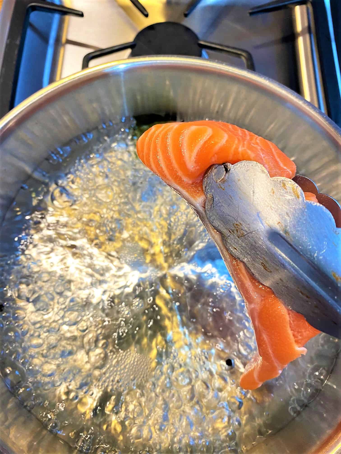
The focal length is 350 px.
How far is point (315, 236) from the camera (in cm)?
18.7
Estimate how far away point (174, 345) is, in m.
0.258
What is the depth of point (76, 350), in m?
0.255
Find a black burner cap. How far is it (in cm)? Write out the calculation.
Position in the image: (166, 41)
Endpoints: (134, 41), (197, 41)
Apparent span = 197 − 134 = 63 px
True span ≈ 5.6 cm
Distance = focal length × true span ÷ apparent span = 350 × 5.6 ÷ 63 = 31.1 cm
